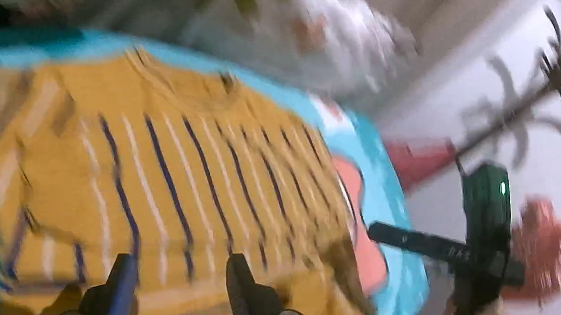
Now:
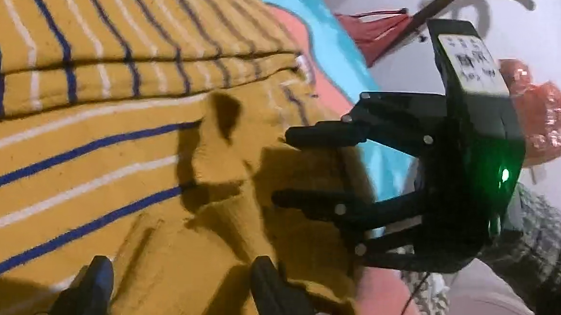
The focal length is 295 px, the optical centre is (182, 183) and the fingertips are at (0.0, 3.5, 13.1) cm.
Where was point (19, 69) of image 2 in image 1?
[153, 253]
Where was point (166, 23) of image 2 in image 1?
[259, 203]
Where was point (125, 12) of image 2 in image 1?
[230, 193]
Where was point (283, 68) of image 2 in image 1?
[336, 241]
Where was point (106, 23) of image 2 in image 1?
[216, 205]
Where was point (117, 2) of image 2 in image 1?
[226, 182]
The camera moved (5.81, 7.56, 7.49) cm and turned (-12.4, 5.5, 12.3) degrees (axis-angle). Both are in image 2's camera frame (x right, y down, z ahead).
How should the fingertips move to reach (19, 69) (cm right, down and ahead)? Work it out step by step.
Match in image 1: (153, 253)
Lens distortion: too large to triangulate
Depth by eye ≈ 14.4 cm
Right of the camera ≈ -9.6 cm
Down from the camera ≈ -6.7 cm
Offset = (right, down, depth) − fingertips = (-9.6, -6.7, 14.4) − (0.0, 3.5, 13.1) = (-9.6, -10.2, 1.3) cm
Between the fingers? no
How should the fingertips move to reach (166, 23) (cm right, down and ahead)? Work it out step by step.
Match in image 1: (259, 203)
Lens distortion: too large to triangulate
Depth by eye ≈ 21.4 cm
Right of the camera ≈ -1.3 cm
Down from the camera ≈ -13.1 cm
Offset = (right, down, depth) − fingertips = (-1.3, -13.1, 21.4) − (0.0, 3.5, 13.1) = (-1.3, -16.6, 8.3) cm
Between the fingers? no
